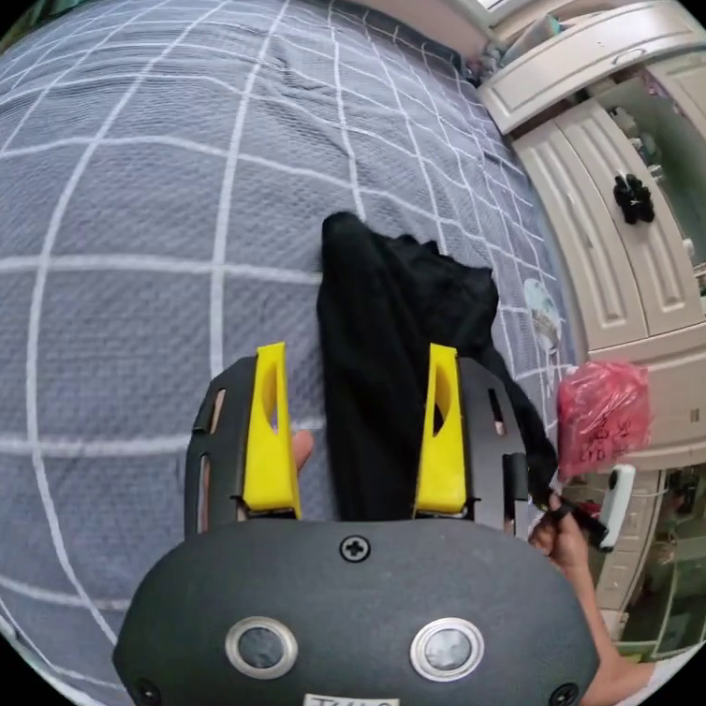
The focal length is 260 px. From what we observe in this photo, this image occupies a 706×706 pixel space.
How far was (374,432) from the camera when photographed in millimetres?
241

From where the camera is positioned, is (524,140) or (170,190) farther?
(524,140)

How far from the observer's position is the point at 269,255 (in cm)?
25.6

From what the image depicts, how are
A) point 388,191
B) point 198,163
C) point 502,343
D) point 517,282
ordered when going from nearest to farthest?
point 198,163, point 388,191, point 502,343, point 517,282

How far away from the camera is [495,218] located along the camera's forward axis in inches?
23.74

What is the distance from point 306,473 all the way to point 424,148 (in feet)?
2.136

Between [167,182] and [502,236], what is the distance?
73.1cm

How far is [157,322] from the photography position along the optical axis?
18.8 centimetres

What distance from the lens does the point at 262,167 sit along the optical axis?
0.265 metres

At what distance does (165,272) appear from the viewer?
19.5 cm

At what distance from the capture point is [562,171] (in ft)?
2.178

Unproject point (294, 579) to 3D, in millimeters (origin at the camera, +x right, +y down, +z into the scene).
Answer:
(-12, 48, 43)

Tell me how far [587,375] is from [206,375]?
2.963ft

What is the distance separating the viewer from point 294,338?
25.8cm

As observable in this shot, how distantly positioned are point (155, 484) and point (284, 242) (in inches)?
10.47

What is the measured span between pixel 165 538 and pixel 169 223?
284mm

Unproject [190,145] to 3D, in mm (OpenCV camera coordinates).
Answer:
(-190, -238, 212)

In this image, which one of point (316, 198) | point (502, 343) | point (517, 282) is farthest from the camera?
point (517, 282)

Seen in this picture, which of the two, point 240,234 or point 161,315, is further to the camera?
point 240,234

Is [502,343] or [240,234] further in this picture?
[502,343]

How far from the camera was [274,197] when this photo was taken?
27.0cm

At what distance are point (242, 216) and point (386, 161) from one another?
295mm

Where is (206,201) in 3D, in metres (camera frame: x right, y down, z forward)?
(-0.153, -0.155, 0.222)
